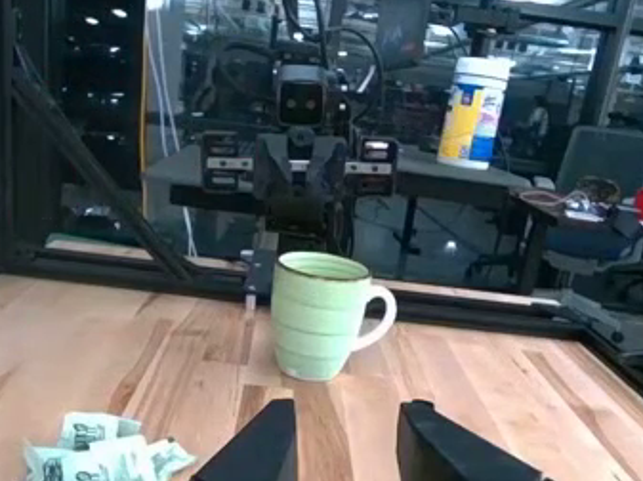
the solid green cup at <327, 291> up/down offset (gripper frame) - down: 108 mm
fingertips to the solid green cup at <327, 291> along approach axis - 413 mm
